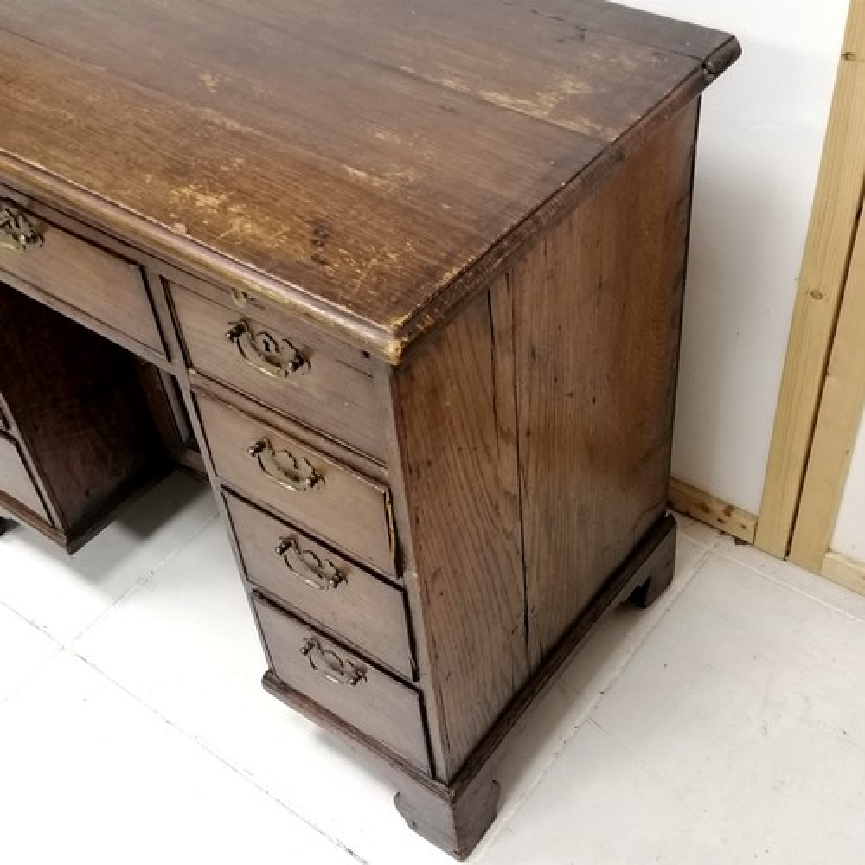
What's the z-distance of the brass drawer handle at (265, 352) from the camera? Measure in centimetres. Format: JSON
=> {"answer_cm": 159}
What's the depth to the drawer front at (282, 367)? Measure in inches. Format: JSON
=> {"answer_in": 62}
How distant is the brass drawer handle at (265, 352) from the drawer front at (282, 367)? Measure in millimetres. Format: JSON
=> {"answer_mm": 24}
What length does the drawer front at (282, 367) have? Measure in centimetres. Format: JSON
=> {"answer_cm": 22}
